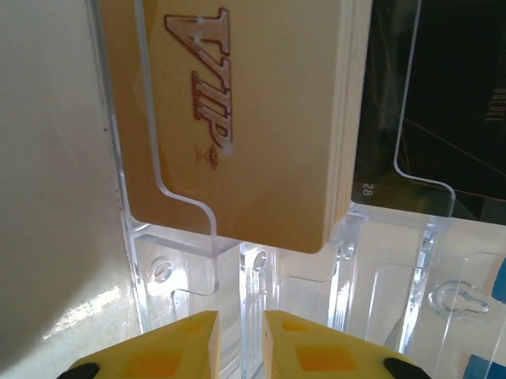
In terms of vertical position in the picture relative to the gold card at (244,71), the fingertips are further down.
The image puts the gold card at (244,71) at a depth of 0.067 meters.
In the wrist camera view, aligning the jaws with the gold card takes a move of 0.000 meters to the right and 0.067 meters up.
